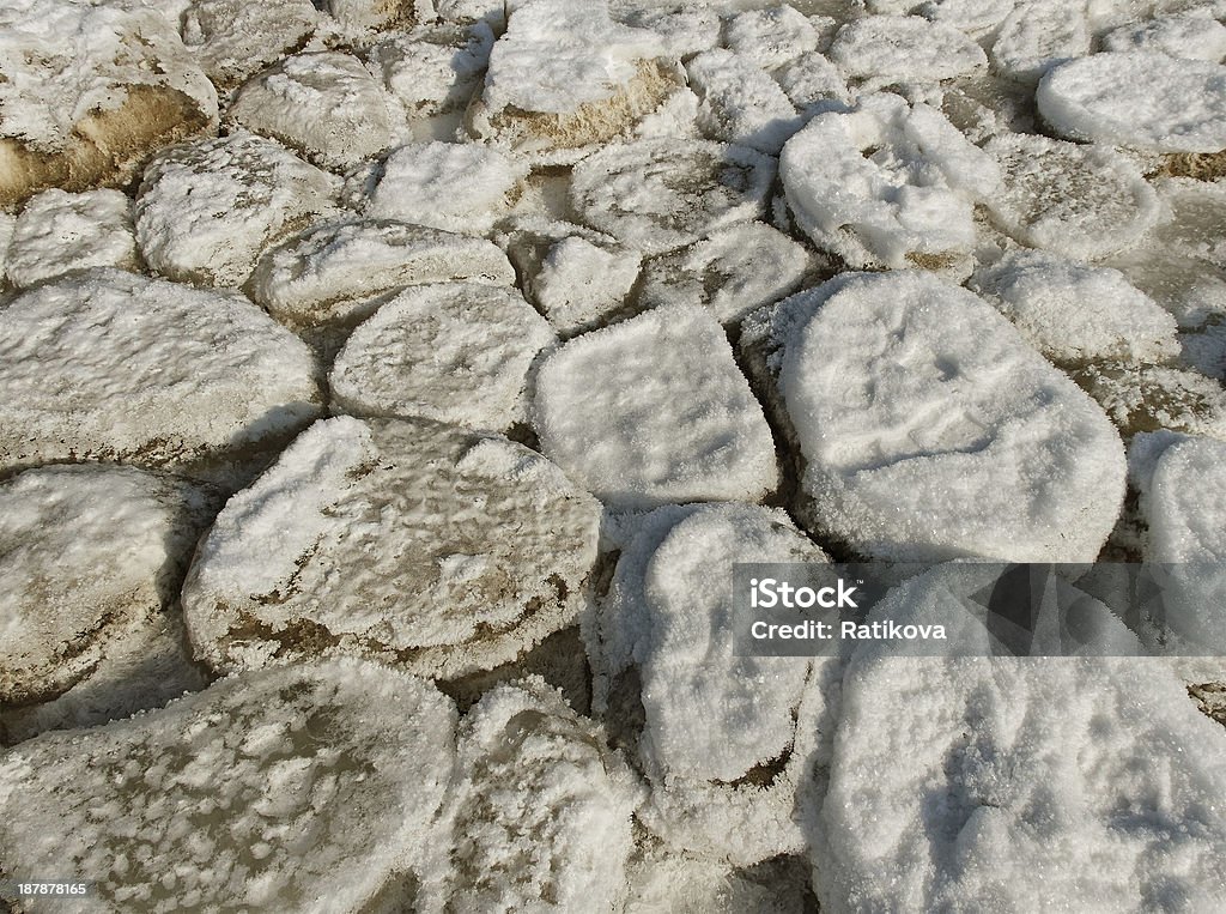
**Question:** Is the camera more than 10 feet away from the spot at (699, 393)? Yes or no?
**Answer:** no

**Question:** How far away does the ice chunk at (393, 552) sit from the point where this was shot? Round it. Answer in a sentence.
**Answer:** The ice chunk at (393, 552) is at a depth of 6 feet.

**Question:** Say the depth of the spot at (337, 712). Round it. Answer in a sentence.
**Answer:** The spot at (337, 712) is at a depth of 6 feet.

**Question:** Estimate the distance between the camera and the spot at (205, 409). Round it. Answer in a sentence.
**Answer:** In camera coordinates, the spot at (205, 409) has a depth of 7 feet.

